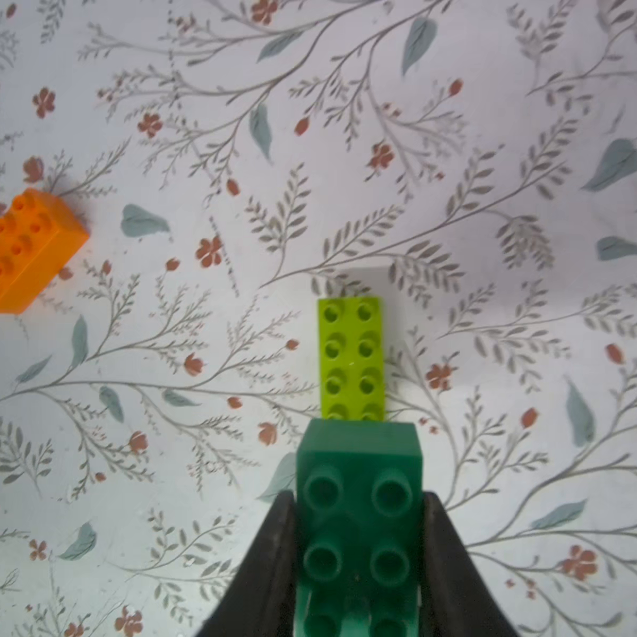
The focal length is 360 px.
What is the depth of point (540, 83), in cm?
18.9
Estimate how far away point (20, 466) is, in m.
0.22
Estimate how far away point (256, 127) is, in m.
0.21
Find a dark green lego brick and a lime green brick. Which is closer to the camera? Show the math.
Dark green lego brick: at (360, 461), depth ≈ 8.2 cm
Lime green brick: at (353, 394), depth ≈ 17.3 cm
Comparison: 8.2 < 17.3
Closer: dark green lego brick
